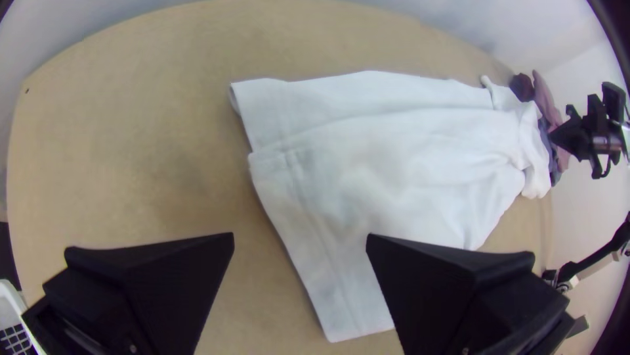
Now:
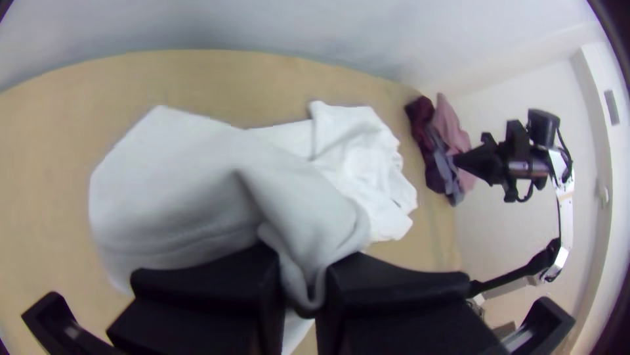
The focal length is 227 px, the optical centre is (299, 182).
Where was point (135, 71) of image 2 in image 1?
[293, 14]
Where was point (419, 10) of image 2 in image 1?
out of view
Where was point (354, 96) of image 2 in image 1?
[479, 69]
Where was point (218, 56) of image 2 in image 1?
[374, 14]
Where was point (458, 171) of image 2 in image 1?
[557, 149]
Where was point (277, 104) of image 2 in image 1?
[438, 68]
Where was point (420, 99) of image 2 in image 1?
[521, 76]
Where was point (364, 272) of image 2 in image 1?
on the gripper
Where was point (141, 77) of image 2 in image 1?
[304, 20]
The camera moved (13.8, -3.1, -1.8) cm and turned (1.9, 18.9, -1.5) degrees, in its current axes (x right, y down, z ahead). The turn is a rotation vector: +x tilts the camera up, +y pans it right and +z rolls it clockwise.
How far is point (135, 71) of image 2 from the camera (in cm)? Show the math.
In image 1: (293, 14)
Lens distortion: too large to triangulate
Depth ≈ 19.9 cm
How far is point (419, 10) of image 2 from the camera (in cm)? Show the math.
In image 1: out of view, so can't triangulate
Depth ≈ 32.9 cm
